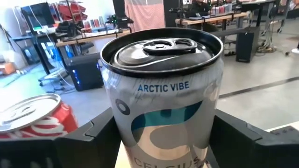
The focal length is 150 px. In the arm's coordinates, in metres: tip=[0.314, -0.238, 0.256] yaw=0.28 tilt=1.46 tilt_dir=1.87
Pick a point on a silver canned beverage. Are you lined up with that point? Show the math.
Silver canned beverage: at (161, 94)
Where the gripper would land if lowered vertically: (168, 109)
Gap right in the picture ≈ -0.001 m
Gap up in the picture ≈ -0.037 m (as if seen from straight overhead; perspective puts the point's pixel above the landing spot)
Picture right, in the arm's axes = (cos(yaw), sin(yaw)) = (cos(0.28), sin(0.28)) = (0.961, 0.276)
Picture up, in the arm's axes = (-sin(yaw), cos(yaw)) = (-0.276, 0.961)
Move = gap right · picture right + gap up · picture up = -0.001 · (0.961, 0.276) + (-0.037) · (-0.276, 0.961) = (0.009, -0.036) m
Goal = tip + move = (0.314, -0.238) + (0.009, -0.036) = (0.323, -0.274) m
Length of the move = √(0.009² + (-0.036)²) = 0.037 m
Lined up (within 0.02 m)? 0.037 ≥ 0.02, so no
